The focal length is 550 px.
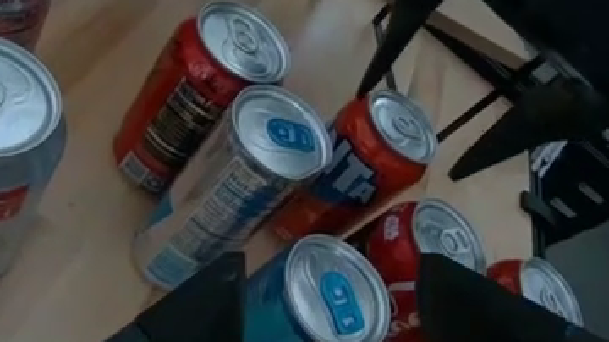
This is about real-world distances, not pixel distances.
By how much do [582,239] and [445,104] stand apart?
2.338 metres

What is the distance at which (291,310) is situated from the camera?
0.206 metres

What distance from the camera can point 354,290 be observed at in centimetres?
22.6

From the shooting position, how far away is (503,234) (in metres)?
0.570

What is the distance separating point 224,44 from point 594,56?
170mm

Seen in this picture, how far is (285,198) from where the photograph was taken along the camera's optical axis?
0.826 ft

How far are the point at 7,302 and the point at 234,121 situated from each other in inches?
6.00

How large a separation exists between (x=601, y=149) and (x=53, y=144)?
0.785 m

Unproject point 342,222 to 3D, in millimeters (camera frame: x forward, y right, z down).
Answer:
(364, 25, 34)

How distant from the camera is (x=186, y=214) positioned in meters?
0.270

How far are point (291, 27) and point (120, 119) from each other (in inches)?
9.11

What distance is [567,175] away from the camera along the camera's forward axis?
79.6 cm

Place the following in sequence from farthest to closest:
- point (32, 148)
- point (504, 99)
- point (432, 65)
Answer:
1. point (504, 99)
2. point (432, 65)
3. point (32, 148)

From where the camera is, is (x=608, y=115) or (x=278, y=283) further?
(x=608, y=115)

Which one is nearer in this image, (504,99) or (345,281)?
(345,281)

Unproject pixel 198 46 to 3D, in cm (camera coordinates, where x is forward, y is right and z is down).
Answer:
(27.0, -5.2, -6.1)

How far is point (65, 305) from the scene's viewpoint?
0.936ft

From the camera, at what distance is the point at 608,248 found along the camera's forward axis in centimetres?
274.4

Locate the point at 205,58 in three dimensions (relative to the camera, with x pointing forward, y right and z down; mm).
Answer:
(269, -49, -55)

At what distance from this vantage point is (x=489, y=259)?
533mm

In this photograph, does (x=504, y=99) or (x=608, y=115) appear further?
(x=504, y=99)

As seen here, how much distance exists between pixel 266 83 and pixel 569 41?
0.140 metres

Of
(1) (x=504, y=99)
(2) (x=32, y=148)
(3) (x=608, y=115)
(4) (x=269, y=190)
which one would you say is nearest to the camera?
(2) (x=32, y=148)
